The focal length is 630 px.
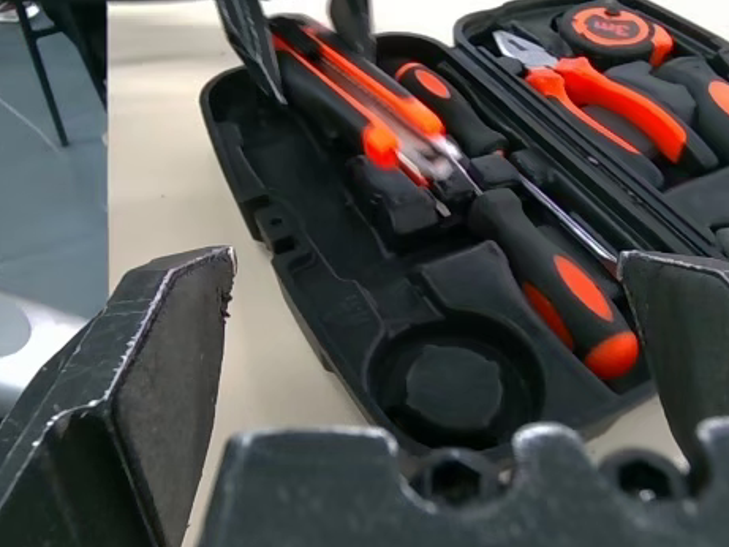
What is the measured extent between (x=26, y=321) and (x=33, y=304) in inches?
0.82

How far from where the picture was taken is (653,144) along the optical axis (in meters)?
0.30

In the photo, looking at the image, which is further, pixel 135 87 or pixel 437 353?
pixel 135 87

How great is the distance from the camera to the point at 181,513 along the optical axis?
0.244 feet

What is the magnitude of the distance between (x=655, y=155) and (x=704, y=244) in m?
0.07

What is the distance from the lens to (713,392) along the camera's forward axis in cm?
7.5

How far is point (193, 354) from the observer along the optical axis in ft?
0.27

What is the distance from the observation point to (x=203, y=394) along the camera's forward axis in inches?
3.32

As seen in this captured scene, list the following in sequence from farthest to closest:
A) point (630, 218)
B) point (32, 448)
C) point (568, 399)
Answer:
point (630, 218) → point (568, 399) → point (32, 448)

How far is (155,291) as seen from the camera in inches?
2.94

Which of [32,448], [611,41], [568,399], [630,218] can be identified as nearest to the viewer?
[32,448]

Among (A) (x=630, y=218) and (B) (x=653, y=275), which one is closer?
(B) (x=653, y=275)

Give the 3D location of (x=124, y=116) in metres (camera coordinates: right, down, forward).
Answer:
(-0.133, -0.088, 0.351)

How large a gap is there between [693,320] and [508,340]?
142 millimetres

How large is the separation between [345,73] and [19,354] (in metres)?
0.26

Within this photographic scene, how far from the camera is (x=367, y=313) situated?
22.9 cm

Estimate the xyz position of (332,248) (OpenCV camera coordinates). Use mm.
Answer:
(-12, -10, 258)

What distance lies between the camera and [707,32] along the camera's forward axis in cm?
35.6

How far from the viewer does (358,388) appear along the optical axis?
20.3 centimetres

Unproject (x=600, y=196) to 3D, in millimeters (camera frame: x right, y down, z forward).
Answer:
(101, -33, 264)

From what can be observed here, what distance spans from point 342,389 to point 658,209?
0.15 m

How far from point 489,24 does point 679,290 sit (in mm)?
327

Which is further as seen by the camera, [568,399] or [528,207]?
[528,207]
